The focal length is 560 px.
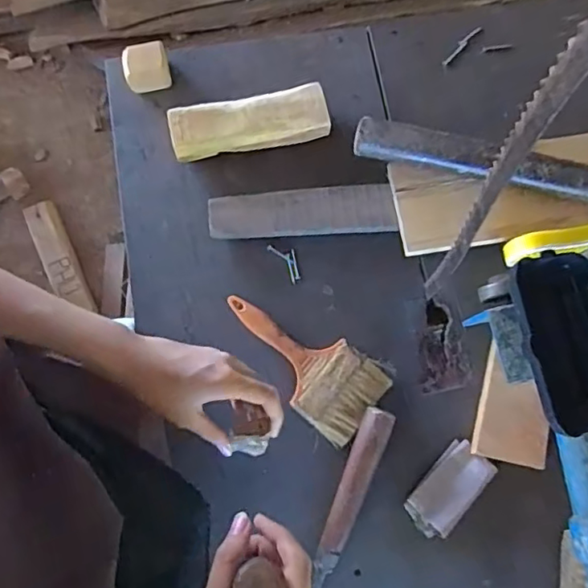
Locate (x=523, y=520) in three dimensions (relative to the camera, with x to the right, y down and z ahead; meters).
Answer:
(0.237, 0.234, 0.579)

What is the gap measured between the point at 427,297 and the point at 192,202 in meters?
0.29

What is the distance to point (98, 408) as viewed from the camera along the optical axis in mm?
465

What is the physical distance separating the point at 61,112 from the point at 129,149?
976 millimetres

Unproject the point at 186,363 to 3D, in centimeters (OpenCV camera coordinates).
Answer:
(-8.5, 5.5, 44.4)

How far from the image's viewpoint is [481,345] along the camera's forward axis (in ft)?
2.05

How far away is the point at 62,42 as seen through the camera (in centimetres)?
140.4

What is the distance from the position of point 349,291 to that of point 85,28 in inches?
45.09

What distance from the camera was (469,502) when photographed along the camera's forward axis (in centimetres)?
57.6

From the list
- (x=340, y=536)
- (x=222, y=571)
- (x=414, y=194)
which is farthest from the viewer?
(x=414, y=194)

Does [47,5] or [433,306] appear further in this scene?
[47,5]

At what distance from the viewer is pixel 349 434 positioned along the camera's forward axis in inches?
22.86

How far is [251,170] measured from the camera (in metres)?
0.66

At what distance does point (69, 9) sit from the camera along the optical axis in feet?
4.49

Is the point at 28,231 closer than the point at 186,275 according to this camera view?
No

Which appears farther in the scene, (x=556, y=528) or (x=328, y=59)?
(x=328, y=59)

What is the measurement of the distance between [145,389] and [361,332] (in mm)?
259

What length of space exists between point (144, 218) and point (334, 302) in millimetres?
235

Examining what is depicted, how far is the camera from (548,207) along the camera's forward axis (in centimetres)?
59.8

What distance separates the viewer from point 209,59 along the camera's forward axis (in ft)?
2.25

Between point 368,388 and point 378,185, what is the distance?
22.4 centimetres

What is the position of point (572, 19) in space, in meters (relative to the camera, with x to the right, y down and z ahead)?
(0.322, -0.317, 0.649)

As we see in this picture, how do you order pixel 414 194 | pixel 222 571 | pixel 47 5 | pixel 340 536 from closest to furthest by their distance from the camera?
pixel 222 571
pixel 340 536
pixel 414 194
pixel 47 5
